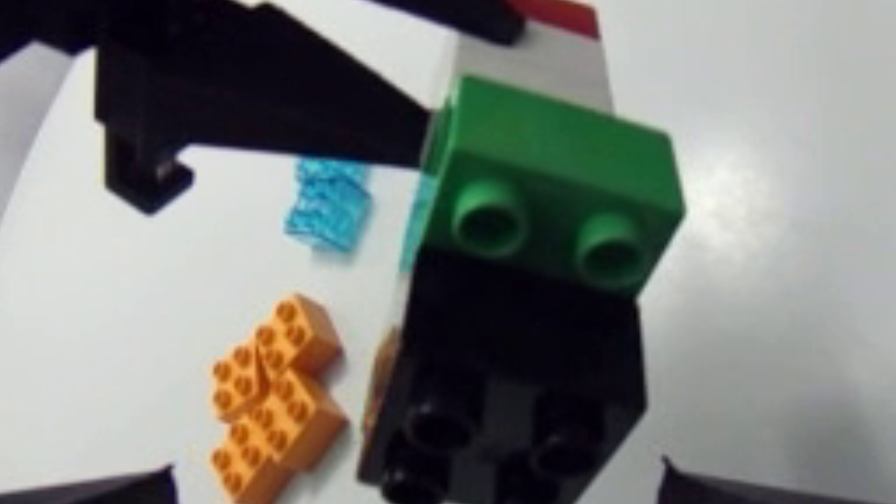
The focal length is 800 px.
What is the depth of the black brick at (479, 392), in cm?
10.3
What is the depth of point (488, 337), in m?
0.097
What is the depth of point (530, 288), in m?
0.103
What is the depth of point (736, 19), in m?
0.276
